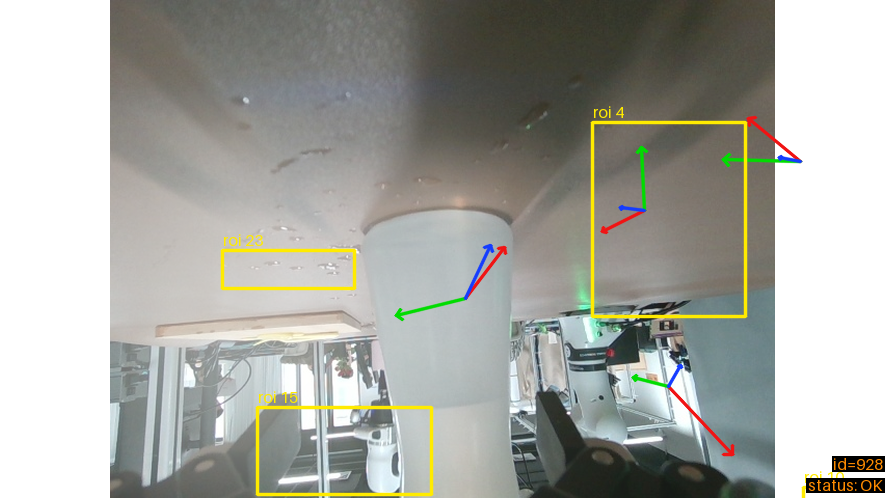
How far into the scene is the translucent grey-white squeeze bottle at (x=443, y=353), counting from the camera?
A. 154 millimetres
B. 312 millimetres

A

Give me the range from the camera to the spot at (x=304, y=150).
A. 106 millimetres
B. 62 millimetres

A

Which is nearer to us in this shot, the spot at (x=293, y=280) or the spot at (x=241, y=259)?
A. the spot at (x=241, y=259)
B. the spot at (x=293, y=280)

A

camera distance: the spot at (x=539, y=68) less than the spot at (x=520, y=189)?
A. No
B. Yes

B

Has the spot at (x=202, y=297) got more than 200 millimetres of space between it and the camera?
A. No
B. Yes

B

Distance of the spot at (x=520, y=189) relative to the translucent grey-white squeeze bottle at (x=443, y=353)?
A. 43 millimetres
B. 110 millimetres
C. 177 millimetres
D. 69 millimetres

D

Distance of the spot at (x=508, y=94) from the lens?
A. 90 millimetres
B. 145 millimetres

A

